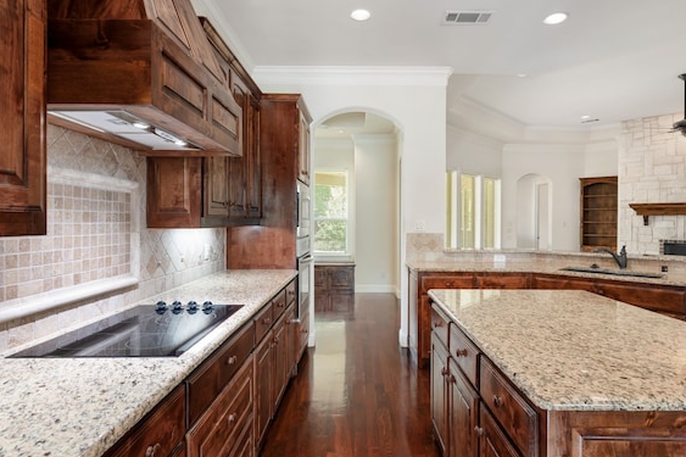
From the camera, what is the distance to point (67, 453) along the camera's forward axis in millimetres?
757

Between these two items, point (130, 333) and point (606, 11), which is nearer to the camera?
point (130, 333)

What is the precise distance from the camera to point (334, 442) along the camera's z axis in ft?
7.89

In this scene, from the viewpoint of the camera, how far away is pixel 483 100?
5.81m

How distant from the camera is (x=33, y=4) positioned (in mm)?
912

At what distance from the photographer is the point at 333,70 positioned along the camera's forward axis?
406 cm

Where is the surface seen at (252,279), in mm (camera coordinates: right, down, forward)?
(-669, 381, 2892)

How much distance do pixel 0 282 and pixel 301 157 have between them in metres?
2.49

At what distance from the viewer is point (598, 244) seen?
8.08 meters

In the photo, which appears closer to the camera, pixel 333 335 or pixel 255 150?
pixel 255 150

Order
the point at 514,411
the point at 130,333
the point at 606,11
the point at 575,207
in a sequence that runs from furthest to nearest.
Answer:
the point at 575,207 > the point at 606,11 > the point at 130,333 > the point at 514,411

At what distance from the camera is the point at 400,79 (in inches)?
160

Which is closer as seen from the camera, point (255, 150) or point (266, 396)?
point (266, 396)

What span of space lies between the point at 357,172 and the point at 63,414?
6.54m

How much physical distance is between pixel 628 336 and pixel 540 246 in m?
7.97

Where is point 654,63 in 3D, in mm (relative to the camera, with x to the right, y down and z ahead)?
(3433, -1811, 4105)

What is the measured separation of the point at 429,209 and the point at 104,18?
339 centimetres

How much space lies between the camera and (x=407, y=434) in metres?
2.48

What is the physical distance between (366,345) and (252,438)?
90.3 inches

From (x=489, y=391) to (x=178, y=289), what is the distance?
6.48 feet

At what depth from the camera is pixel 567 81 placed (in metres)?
4.83

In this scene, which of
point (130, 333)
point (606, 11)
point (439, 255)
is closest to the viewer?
point (130, 333)

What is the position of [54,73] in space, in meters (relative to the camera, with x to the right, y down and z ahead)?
(-0.88, -0.47, 1.20)
